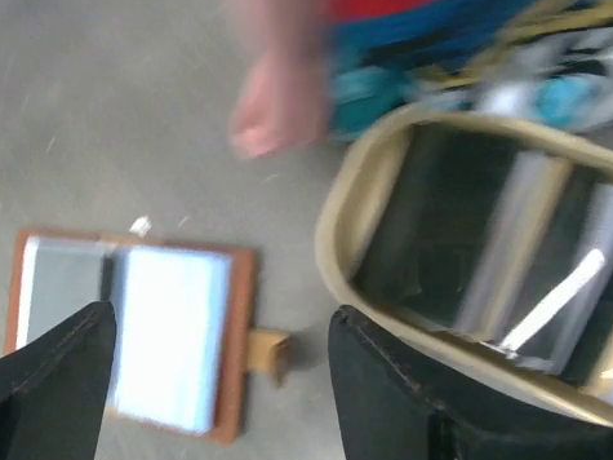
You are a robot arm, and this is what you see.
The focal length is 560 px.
### camera to the surface at (80, 394) distance pls
About 11cm

### Tell me: the surface at (531, 407) or the surface at (262, 384), which is nearer the camera?
The surface at (531, 407)

### what depth is the surface at (427, 206) at
About 26cm

